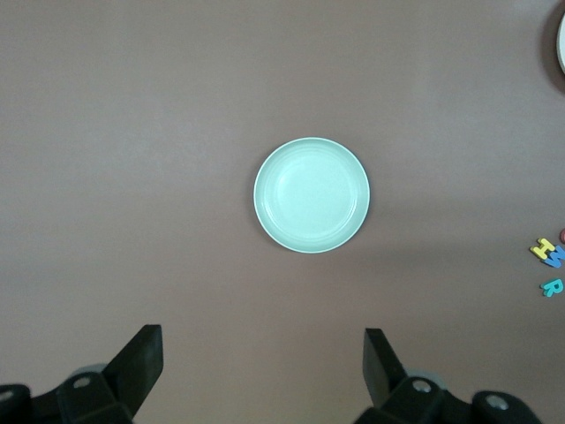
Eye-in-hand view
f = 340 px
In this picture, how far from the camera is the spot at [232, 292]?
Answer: about 63.4 cm
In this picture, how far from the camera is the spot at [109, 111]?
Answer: about 59.2 cm
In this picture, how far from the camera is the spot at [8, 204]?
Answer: about 60.7 cm
